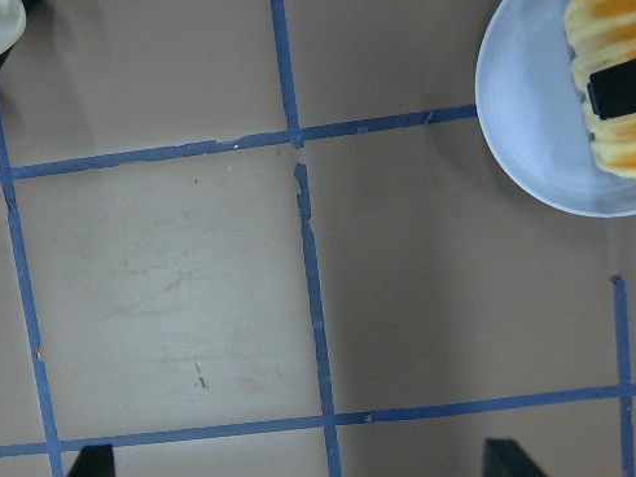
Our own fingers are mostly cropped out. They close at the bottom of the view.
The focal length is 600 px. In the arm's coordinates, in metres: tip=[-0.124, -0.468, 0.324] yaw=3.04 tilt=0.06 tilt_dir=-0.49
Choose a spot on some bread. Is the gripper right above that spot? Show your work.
Bread: pixel (610, 18)
Spot straight below the gripper: (288, 274)
Error right in the image ≈ 0.220 m
Error up in the image ≈ 0.180 m
Image right, in the arm's axes = (cos(yaw), sin(yaw)) = (cos(3.04), sin(3.04)) = (-0.995, 0.101)
Image up, in the arm's axes = (-sin(yaw), cos(yaw)) = (-0.101, -0.995)
Move = error right · image right + error up · image up = 0.220 · (-0.995, 0.101) + 0.180 · (-0.101, -0.995) = (-0.237, -0.157) m
Target = tip + move = (-0.124, -0.468) + (-0.237, -0.157) = (-0.361, -0.625) m
Distance to move = √((-0.237)² + (-0.157)²) = 0.284 m
Lined up (within 0.02 m)? 0.284 ≥ 0.02, so no
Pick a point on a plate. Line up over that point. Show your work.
Plate: pixel (535, 134)
Spot straight below the gripper: (288, 274)
Error right in the image ≈ 0.189 m
Error up in the image ≈ 0.108 m
Image right, in the arm's axes = (cos(yaw), sin(yaw)) = (cos(3.04), sin(3.04)) = (-0.995, 0.101)
Image up, in the arm's axes = (-sin(yaw), cos(yaw)) = (-0.101, -0.995)
Move = error right · image right + error up · image up = 0.189 · (-0.995, 0.101) + 0.108 · (-0.101, -0.995) = (-0.199, -0.088) m
Target = tip + move = (-0.124, -0.468) + (-0.199, -0.088) = (-0.323, -0.556) m
Distance to move = √((-0.199)² + (-0.088)²) = 0.218 m
Already lined up (within 0.02 m)? 0.218 ≥ 0.02, so no
